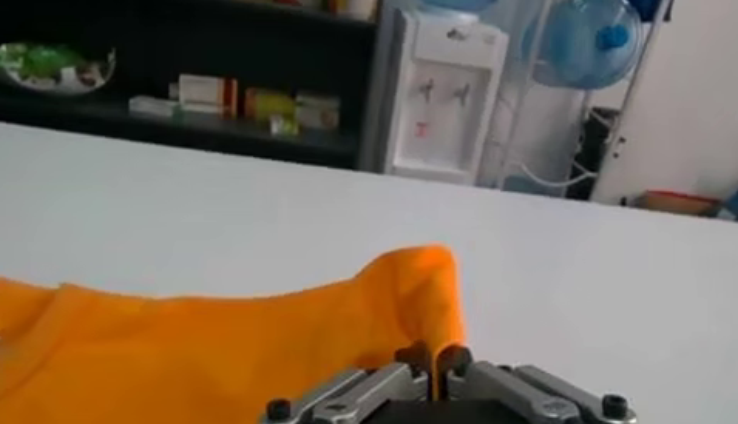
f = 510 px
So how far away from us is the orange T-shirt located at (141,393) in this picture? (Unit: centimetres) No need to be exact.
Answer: 28 cm
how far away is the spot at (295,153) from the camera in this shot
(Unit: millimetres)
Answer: 1878 mm
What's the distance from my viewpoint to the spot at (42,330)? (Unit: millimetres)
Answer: 285 mm
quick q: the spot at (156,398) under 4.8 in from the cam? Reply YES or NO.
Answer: NO
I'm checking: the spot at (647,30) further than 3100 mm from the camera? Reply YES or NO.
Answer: NO
